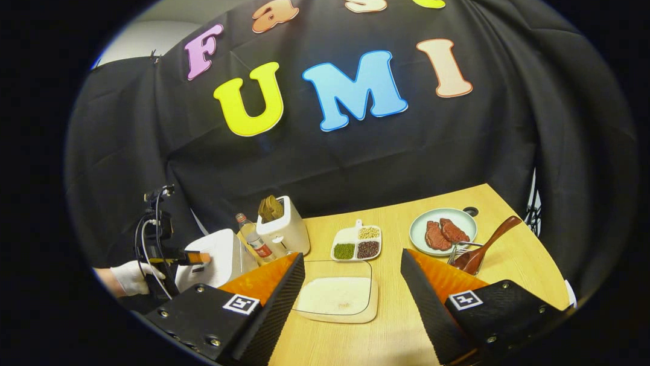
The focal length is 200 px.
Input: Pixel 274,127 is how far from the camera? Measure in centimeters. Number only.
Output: 72.8
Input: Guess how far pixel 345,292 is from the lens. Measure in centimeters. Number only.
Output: 40.7
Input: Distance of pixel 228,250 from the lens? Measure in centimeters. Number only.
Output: 45.7
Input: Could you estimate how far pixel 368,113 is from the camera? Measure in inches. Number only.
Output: 26.1
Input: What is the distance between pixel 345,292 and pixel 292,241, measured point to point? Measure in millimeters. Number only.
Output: 228
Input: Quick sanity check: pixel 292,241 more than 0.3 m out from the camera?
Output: yes
